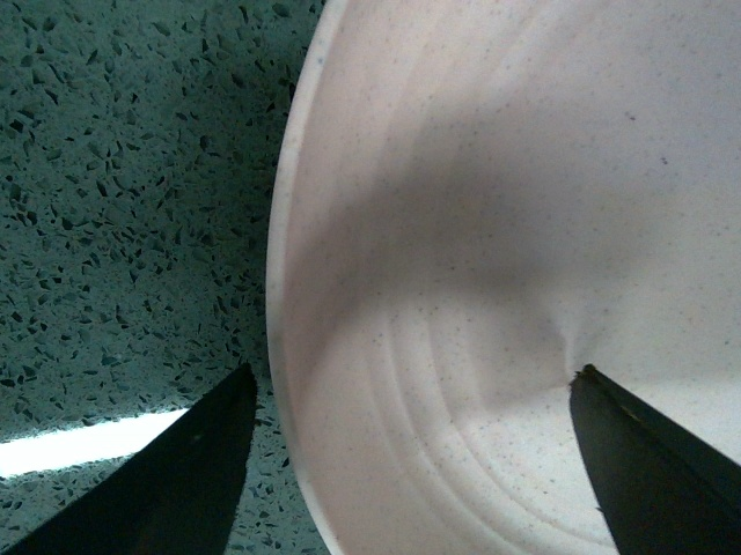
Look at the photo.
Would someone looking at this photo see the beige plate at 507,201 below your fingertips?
No.
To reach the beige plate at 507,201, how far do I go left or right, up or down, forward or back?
Right by 1.9 cm / up by 3.7 cm / forward by 1.3 cm.
